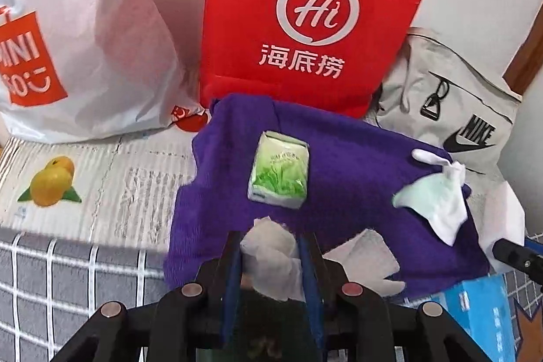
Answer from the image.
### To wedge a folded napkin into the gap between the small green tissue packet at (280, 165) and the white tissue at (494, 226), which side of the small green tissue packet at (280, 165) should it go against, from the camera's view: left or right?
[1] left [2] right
2

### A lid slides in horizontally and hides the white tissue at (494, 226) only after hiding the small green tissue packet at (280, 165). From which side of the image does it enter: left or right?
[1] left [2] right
1

